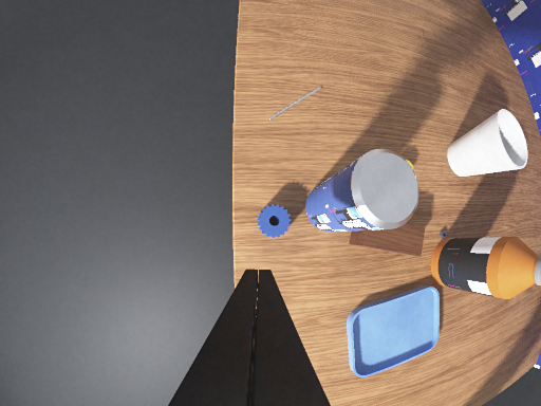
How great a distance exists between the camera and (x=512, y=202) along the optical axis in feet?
1.034

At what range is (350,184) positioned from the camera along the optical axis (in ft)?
0.495

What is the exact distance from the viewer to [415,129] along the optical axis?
30.6 cm

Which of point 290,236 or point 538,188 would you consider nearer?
point 290,236

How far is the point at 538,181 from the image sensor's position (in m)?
0.334

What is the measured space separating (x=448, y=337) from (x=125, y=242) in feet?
3.239

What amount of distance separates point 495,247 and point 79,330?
1290mm

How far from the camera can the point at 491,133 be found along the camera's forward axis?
21.0cm

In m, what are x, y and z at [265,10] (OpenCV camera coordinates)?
(-0.007, -0.293, 0.309)

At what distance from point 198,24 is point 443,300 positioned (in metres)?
1.342

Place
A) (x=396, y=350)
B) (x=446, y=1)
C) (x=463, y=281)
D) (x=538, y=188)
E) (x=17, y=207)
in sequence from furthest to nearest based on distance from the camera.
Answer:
1. (x=17, y=207)
2. (x=446, y=1)
3. (x=538, y=188)
4. (x=396, y=350)
5. (x=463, y=281)

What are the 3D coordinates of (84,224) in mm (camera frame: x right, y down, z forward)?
(-748, 87, 828)

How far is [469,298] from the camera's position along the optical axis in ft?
0.936

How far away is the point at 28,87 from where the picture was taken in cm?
86.0

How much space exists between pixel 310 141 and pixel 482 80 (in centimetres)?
41.9

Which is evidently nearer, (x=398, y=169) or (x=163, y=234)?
(x=398, y=169)

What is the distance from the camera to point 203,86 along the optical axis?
93.7cm
